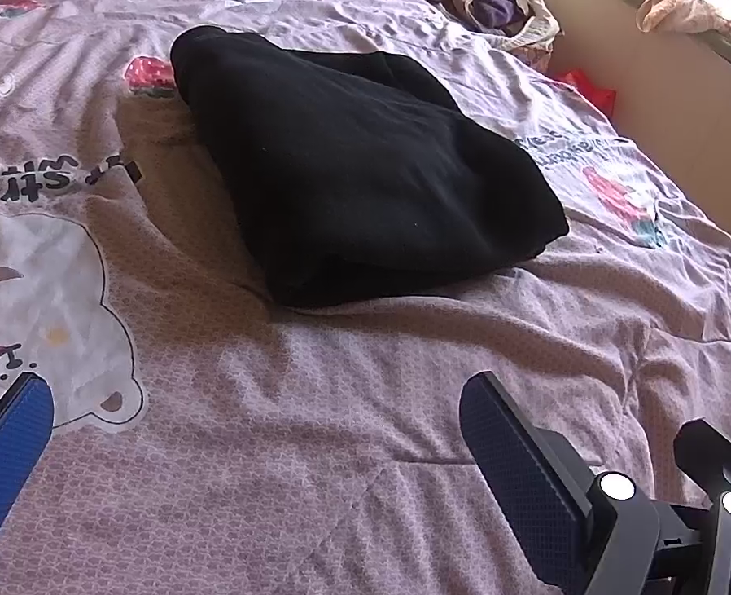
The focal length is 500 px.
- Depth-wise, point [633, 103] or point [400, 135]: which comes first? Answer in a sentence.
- Of point [633, 103] and point [400, 135], nearest the camera position is point [400, 135].
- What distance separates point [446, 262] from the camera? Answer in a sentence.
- Point [446, 262] is at a depth of 26.5 centimeters.
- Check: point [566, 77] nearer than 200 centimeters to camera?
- Yep
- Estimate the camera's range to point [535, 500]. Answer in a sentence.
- The range from the camera to point [535, 500] is 8.5 centimeters.
